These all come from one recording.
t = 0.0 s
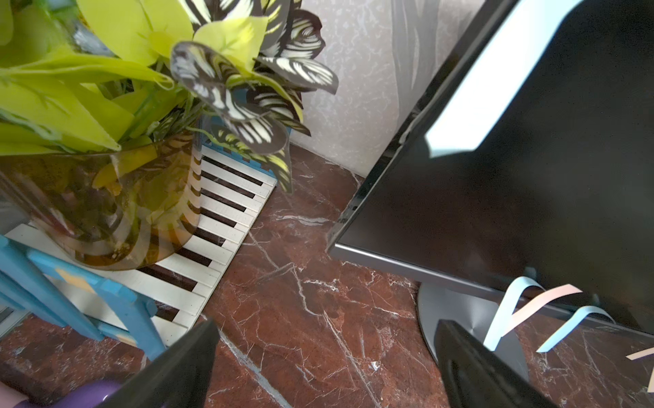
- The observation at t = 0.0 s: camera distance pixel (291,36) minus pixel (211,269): -10.2 centimetres.
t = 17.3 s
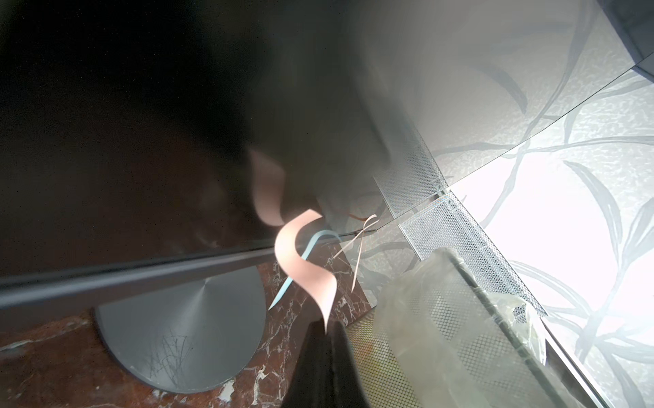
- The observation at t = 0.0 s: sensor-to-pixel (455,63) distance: 8.2 centimetres.
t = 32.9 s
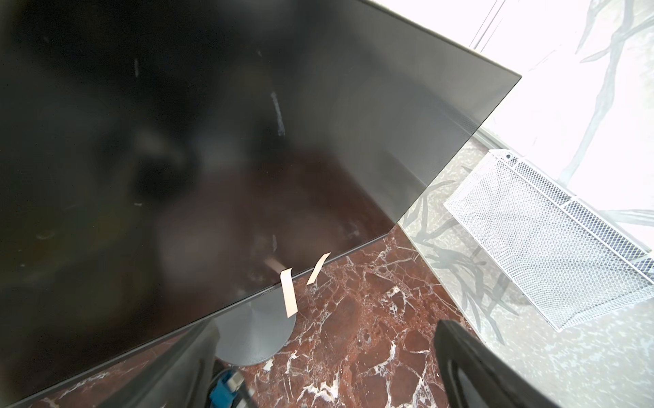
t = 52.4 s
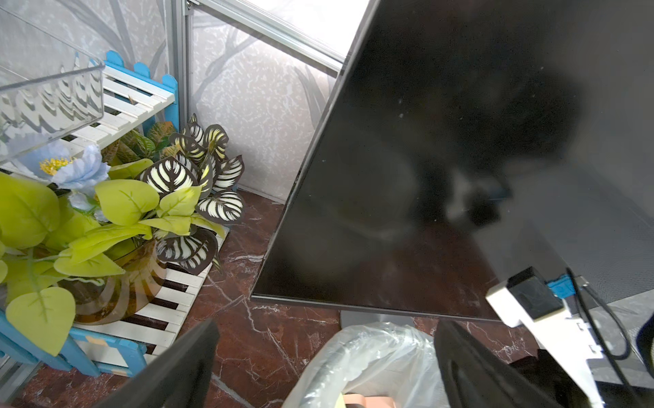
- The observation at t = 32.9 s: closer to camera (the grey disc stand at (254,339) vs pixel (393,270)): The grey disc stand at (254,339).
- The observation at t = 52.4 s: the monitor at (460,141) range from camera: 14.8 centimetres.
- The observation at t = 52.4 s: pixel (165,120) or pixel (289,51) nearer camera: Pixel (165,120).
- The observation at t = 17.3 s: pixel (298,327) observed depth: 39.2 centimetres.
